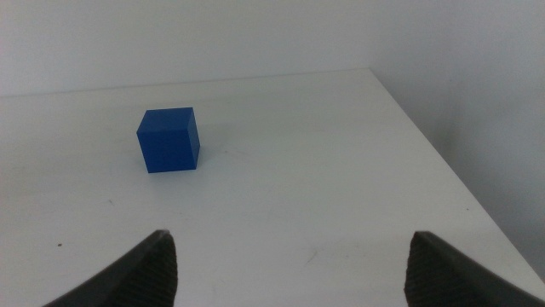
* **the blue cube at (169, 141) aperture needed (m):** 0.064
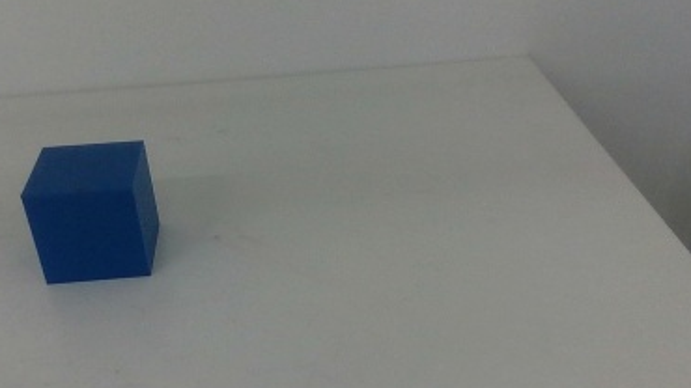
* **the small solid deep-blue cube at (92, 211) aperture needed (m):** 0.061
